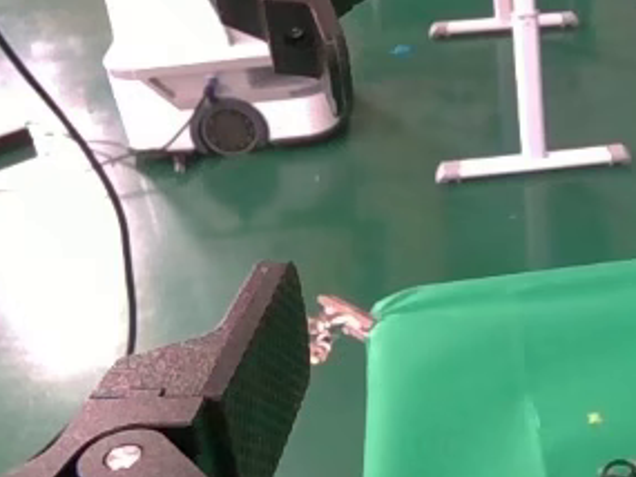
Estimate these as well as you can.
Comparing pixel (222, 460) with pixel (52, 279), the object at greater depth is pixel (52, 279).
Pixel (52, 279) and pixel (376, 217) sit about 0.79 meters from each other.
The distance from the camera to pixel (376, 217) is 2.56 meters.
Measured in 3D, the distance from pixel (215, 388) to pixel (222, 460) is 0.01 meters.
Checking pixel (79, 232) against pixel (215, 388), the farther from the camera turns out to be pixel (79, 232).
